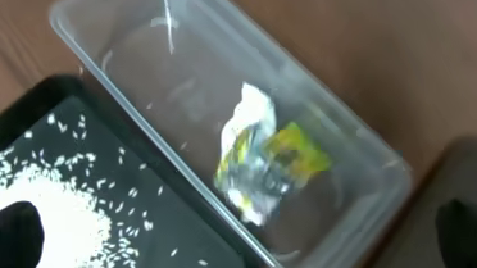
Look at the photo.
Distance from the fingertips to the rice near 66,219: 34 centimeters.
